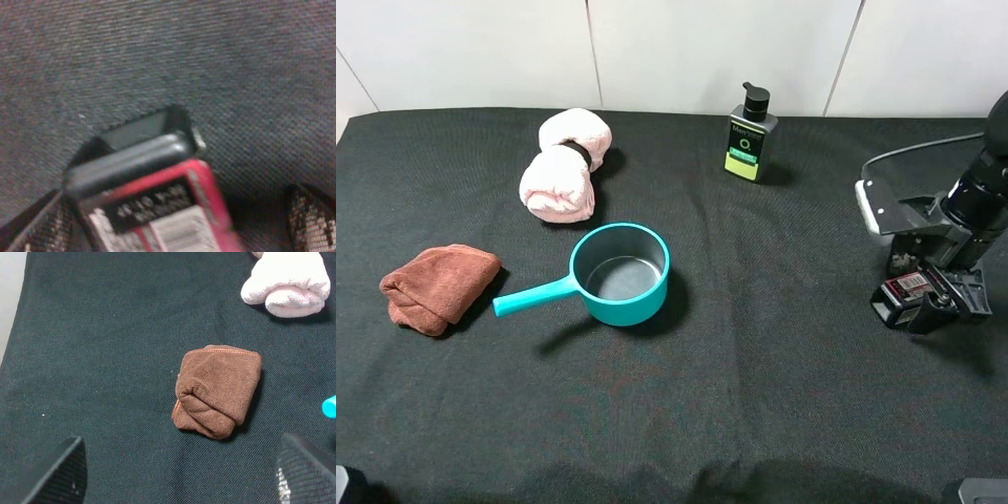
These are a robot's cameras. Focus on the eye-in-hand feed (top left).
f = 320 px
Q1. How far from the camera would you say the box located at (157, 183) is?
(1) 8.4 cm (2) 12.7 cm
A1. 1

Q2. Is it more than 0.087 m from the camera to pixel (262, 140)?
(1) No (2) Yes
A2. 2

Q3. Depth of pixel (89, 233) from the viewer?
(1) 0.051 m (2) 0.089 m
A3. 2

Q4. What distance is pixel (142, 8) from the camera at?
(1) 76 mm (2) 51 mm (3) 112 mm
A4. 3

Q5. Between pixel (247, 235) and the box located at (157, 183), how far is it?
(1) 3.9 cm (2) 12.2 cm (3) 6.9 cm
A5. 3

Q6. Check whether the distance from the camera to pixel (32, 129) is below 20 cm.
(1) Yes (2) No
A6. 1

